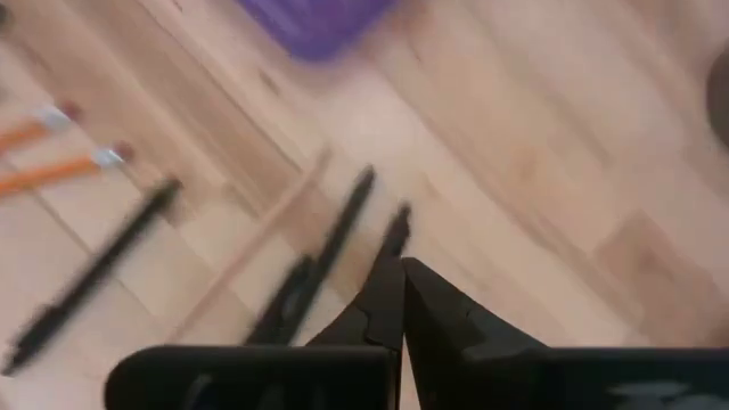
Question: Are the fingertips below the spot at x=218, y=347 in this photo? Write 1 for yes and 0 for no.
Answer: 0

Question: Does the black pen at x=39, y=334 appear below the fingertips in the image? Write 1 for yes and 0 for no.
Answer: 1

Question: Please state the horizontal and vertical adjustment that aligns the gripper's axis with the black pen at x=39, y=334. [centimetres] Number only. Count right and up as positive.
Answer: [-19.8, -8.7]

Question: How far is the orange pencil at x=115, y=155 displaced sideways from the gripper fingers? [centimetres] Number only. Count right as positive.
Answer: -16.2

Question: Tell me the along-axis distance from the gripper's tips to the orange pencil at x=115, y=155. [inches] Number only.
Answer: 4.8

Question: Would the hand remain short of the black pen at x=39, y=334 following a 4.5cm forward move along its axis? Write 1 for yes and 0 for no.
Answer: 1

